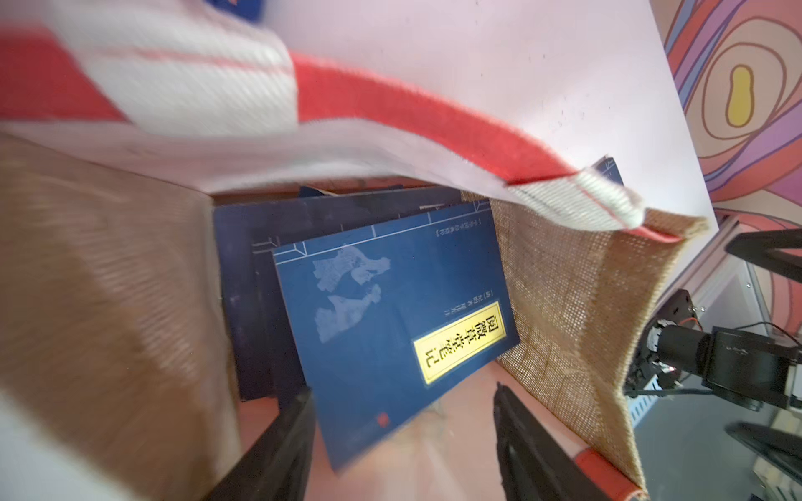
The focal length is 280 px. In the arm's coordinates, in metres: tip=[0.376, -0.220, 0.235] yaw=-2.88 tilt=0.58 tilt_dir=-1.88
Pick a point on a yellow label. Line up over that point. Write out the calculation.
Yellow label: at (460, 342)
Spot straight below the gripper: (352, 326)
Gap right in the picture ≈ 0.089 m
Gap up in the picture ≈ -0.021 m
Picture right, in the arm's axes = (cos(yaw), sin(yaw)) = (cos(-2.88), sin(-2.88)) = (-0.966, -0.259)
Picture up, in the arm's axes = (-sin(yaw), cos(yaw)) = (0.259, -0.966)
Move = gap right × picture right + gap up × picture up = 0.089 × (-0.966, -0.259) + (-0.021) × (0.259, -0.966) = (-0.091, -0.003) m
New position = tip + move = (0.376, -0.220) + (-0.091, -0.003) = (0.285, -0.223) m
Distance to move = √((-0.091)² + (-0.003)²) = 0.091 m
Lined up already (within 0.02 m)? 0.091 ≥ 0.02, so no
